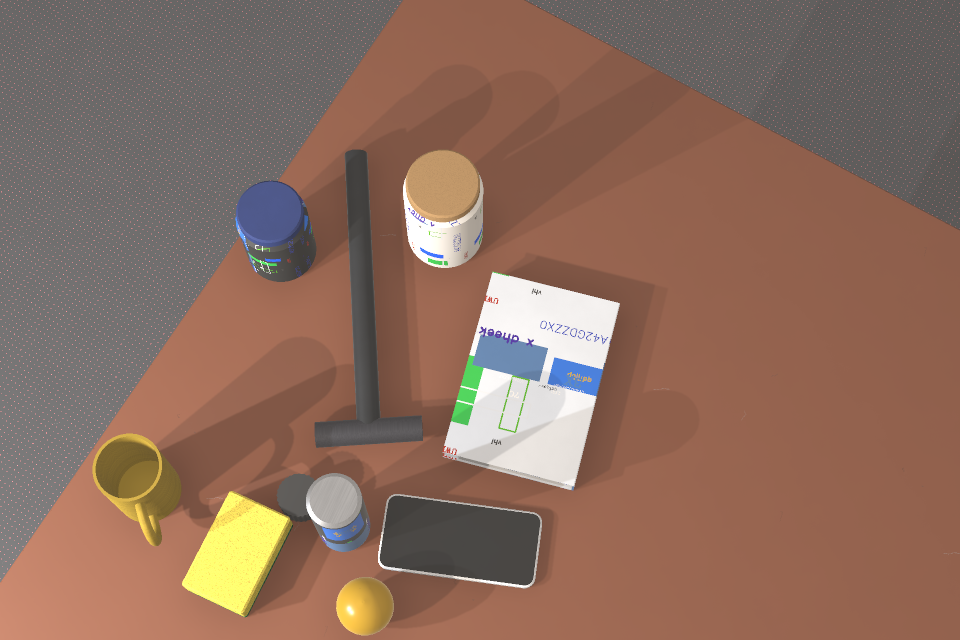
So how far away from us is the mug at pixel <133, 476> in this picture?
Options: 163 cm | 74 cm
163 cm
So how far away from us is the spot at pixel <597, 228> in this picture?
Options: 286 cm | 104 cm | 63 cm | 172 cm
172 cm
So how far away from us is the sponge at pixel <238, 554> in this picture?
Options: 603 cm | 1178 cm | 158 cm | 308 cm
158 cm
So how far away from us is the jar at pixel <275, 231> in this picture?
Options: 506 cm | 284 cm | 160 cm | 902 cm
160 cm
So how far away from us is the hammer at pixel <364, 330> in this picture?
Options: 166 cm | 343 cm
166 cm
